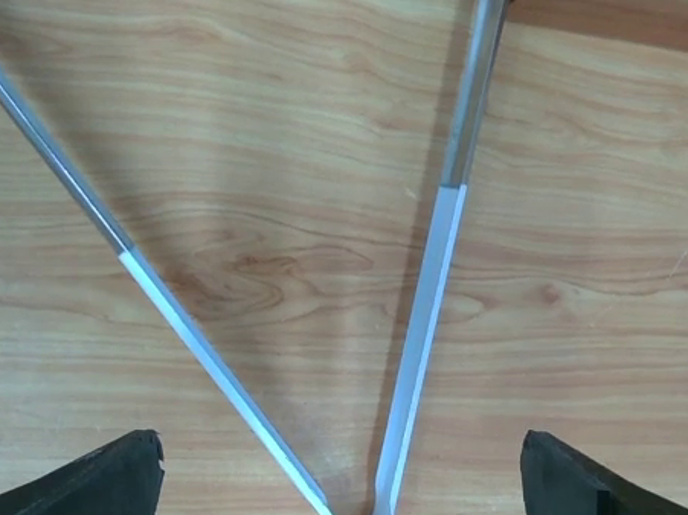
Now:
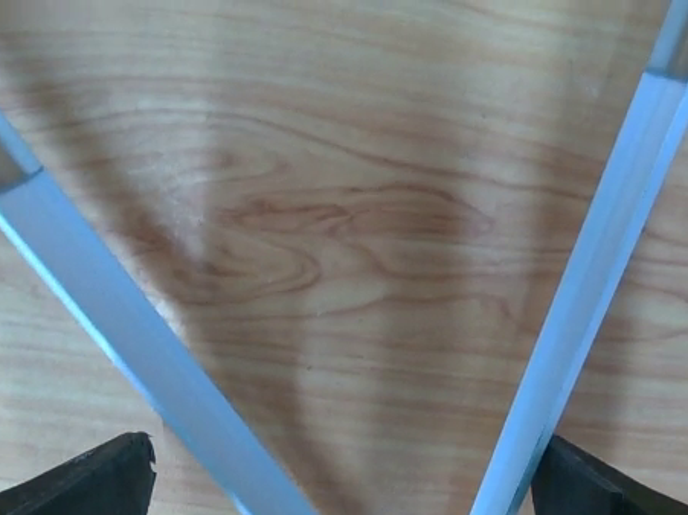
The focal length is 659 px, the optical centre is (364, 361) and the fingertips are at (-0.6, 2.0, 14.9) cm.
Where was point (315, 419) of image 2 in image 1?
[283, 387]
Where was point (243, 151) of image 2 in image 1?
[238, 230]
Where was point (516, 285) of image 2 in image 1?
[387, 296]
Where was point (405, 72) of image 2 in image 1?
[322, 188]
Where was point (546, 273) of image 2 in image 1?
[402, 288]
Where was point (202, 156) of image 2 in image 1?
[215, 233]
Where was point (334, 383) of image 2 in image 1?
[293, 362]
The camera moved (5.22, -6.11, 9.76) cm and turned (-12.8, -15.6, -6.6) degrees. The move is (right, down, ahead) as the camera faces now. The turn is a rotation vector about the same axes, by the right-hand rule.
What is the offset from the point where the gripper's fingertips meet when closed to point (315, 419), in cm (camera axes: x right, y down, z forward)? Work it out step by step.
Same point in image 1: (283, 387)
Lens distortion: small
With the camera's turn undone = (283, 387) rotated by (12.8, 15.6, 6.6) degrees = (470, 238)
Parallax in y = 238 - 419 = -181 px
Pixels from centre = 238 - 361 = -123 px
Depth = (focal length × move down - pixels from centre × move ahead) / parallax = (659 × (-6.11) - (-123) × 9.76) / (-181) = (-4026.49 - (-1200.48)) / (-181) = -2826.01 / (-181) = 15.6 cm
Right of the camera = (x - centre x) × depth / focal length = (315 - 364) × 15.6 / 659 = -1.2 cm
Down from the camera = (y - centre y) × depth / focal length = (419 - 361) × 15.6 / 659 = 1.4 cm
From the fingertips = (right, down, depth) - fingertips = (-1.2, 1.4, 15.6) - (-0.6, 2.0, 14.9) = (-0.6, -0.6, 0.7) cm
Between the fingers? maybe
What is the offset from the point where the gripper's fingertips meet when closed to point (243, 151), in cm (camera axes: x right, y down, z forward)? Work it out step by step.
Same point in image 1: (238, 230)
Lens distortion: small
With the camera's turn undone = (238, 230) rotated by (12.8, 15.6, 6.6) degrees = (443, 65)
Parallax in x = 443 - 243 = 200 px
Pixels from centre = 443 - 364 = 79 px
Depth = (focal length × move right - pixels from centre × move ahead) / parallax = (659 × 5.22 - 79 × 9.76) / 200 = (3439.98 - 771.04) / 200 = 2668.94 / 200 = 13.3 cm
Right of the camera = (x - centre x) × depth / focal length = (243 - 364) × 13.3 / 659 = -2.4 cm
Down from the camera = (y - centre y) × depth / focal length = (151 - 361) × 13.3 / 659 = -4.2 cm
From the fingertips = (right, down, depth) - fingertips = (-2.4, -4.2, 13.3) - (-0.6, 2.0, 14.9) = (-1.8, -6.2, -1.6) cm
Between the fingers? no
